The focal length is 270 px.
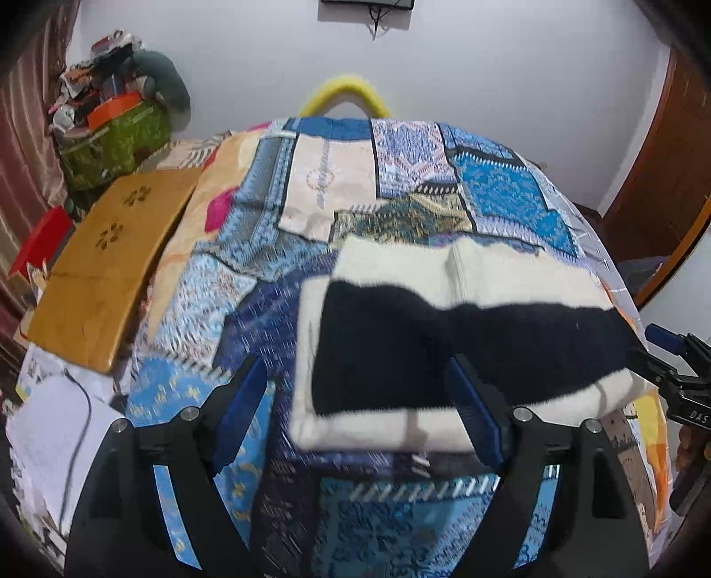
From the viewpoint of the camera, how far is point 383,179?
18.97 inches

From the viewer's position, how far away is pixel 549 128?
3.766ft

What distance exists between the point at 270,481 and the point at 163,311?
23.4cm

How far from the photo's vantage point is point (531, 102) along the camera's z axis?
3.404 feet

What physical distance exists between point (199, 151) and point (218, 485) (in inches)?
33.18

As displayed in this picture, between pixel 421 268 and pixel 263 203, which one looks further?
pixel 263 203

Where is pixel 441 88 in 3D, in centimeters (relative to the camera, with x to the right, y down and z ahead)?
(43.2, -100.2, 106.6)

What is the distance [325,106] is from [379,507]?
1459mm

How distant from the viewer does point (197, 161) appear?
24.79 inches

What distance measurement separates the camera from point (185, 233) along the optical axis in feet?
1.273

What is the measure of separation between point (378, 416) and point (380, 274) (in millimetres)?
128

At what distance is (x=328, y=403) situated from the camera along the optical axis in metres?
0.159

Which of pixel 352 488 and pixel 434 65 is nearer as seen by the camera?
pixel 352 488

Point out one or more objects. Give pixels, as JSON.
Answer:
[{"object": "green bag", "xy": [111, 138]}, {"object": "wooden lap table", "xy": [102, 266]}, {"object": "brown wooden door", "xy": [662, 178]}]

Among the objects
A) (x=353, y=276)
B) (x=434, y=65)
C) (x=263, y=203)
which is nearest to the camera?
(x=353, y=276)

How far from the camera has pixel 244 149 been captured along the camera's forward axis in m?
0.497

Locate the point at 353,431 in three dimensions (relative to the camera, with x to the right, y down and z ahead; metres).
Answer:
(-0.002, 0.089, 0.152)

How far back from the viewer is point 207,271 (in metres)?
0.297
